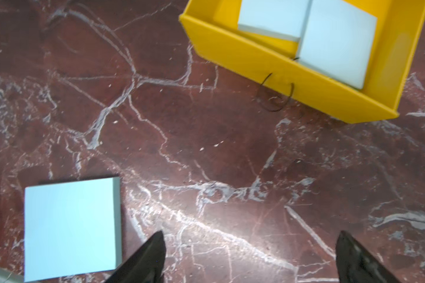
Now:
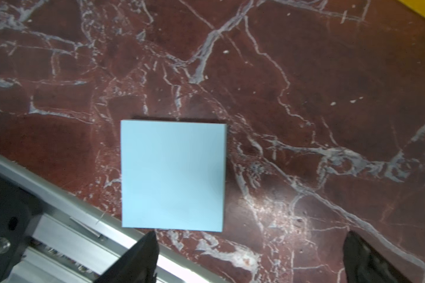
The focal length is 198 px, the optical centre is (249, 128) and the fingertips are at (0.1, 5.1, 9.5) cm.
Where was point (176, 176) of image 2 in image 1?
[74, 227]
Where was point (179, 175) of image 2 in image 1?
[77, 226]
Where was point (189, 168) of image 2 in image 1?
[84, 219]
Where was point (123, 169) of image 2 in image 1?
[26, 229]
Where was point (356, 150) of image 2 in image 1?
[224, 181]
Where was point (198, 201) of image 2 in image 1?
[93, 246]
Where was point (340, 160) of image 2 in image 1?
[213, 191]
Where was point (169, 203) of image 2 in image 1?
[68, 252]
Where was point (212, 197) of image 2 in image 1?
[106, 240]
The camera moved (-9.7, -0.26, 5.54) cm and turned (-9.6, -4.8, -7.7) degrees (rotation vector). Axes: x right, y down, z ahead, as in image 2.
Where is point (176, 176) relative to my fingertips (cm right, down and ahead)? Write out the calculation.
Match in image 1: (74, 227)
Lens distortion: small
Without the rotation = (74, 227) rotated by (9.6, 4.8, 7.7) degrees = (102, 164)
Shift in x = 102 - 176 = -74 px
Pixels from centre = 102 - 249 = -147 px
Depth = (focal length * move right - pixels from centre * move ahead) / shift = (198 * (-9.7) - (-147) * 5.54) / (-74) = (-1920.6 - (-814.38)) / (-74) = -1106.22 / (-74) = 14.9 cm
Right of the camera ~ -5.6 cm
Down from the camera ~ 3.4 cm
From the fingertips = (right, down, depth) - fingertips = (-5.6, 3.4, 14.9) - (0.1, 5.1, 9.5) = (-5.7, -1.7, 5.4) cm
Between the fingers? no
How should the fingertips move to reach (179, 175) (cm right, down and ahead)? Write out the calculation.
Match in image 1: (77, 226)
Lens distortion: small
Without the rotation = (77, 226) rotated by (9.6, 4.8, 7.7) degrees = (104, 163)
Shift in x = 104 - 179 = -75 px
Pixels from centre = 104 - 249 = -145 px
Depth = (focal length * move right - pixels from centre * move ahead) / shift = (198 * (-9.7) - (-145) * 5.54) / (-75) = (-1920.6 - (-803.3)) / (-75) = -1117.3 / (-75) = 14.9 cm
Right of the camera ~ -5.3 cm
Down from the camera ~ 3.3 cm
From the fingertips = (right, down, depth) - fingertips = (-5.3, 3.3, 14.9) - (0.1, 5.1, 9.5) = (-5.4, -1.8, 5.4) cm
Between the fingers? no
